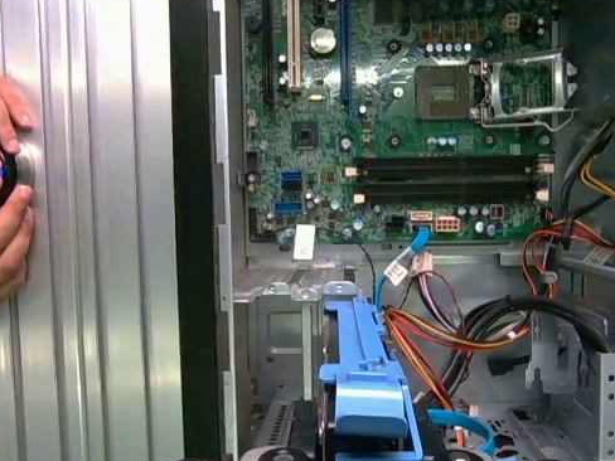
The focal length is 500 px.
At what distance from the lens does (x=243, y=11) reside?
0.399 m

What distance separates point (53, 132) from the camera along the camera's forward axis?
0.439 meters

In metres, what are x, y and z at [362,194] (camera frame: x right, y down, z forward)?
(0.044, -0.028, 0.392)

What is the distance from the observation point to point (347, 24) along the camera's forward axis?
1.278 ft

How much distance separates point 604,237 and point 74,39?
473 mm

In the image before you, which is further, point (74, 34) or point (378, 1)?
point (74, 34)

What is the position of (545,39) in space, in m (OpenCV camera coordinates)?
(0.186, -0.150, 0.379)

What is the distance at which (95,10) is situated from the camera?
0.430 metres

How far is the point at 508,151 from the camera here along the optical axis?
0.387m

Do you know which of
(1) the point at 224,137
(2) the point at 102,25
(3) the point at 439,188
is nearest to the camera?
(1) the point at 224,137

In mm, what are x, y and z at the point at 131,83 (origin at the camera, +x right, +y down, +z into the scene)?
(-150, -125, 431)

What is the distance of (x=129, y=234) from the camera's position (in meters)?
0.438

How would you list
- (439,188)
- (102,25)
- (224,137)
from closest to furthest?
1. (224,137)
2. (439,188)
3. (102,25)

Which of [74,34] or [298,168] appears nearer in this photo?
[298,168]

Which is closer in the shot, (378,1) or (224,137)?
(224,137)

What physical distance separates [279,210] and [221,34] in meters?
0.173

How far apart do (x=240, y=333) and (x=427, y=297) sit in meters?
0.148

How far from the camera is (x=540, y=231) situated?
0.366 meters

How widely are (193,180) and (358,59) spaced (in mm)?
205

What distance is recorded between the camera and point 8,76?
43.8cm

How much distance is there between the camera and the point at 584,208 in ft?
1.281

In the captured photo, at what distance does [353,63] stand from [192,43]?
178 mm

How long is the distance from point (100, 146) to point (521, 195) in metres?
0.353
